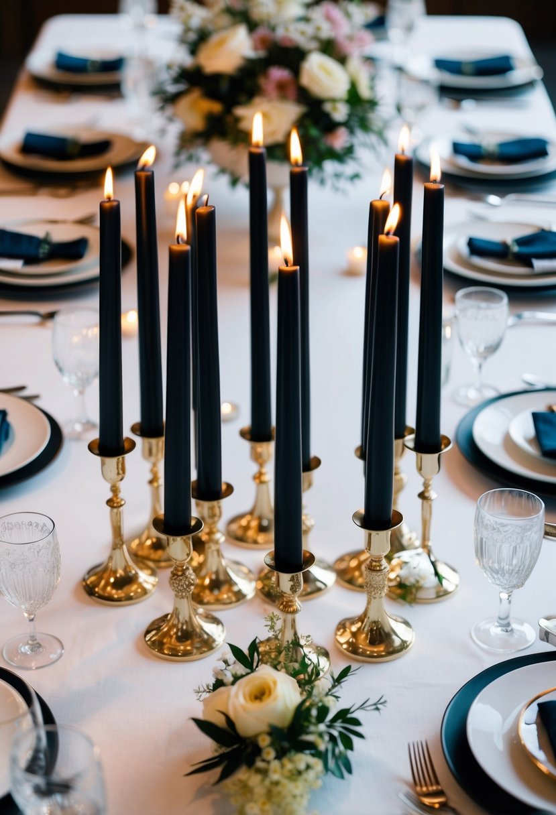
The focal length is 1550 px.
Estimate how far from the lens the wine glass seen at (507, 560) is. (Unit: m)
About 1.40 m.
The folded napkin seen at (503, 150) vs the white rose seen at (263, 701), which is nearer the lens?
The white rose.
Would the white plate seen at (473, 83) be farther from the viewpoint than the gold candlestick holder seen at (119, 561)? (yes/no)
Yes.
What's the camera's distance to the black taper candle seen at (110, 327)? (Unit: m)
About 1.43 m.
whats closer to the camera pixel (338, 134) or pixel (205, 631)
Pixel (205, 631).
Guess how far pixel (341, 415) is from the lens. (Unit: m)
About 1.83 m.
i need the depth for pixel (153, 645)
(Unit: m)
About 1.44 m.
